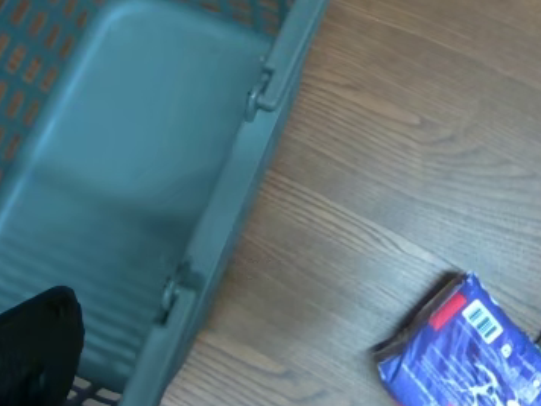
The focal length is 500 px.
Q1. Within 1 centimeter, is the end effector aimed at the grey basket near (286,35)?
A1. No.

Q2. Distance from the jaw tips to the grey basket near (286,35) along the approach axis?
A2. 7 inches.

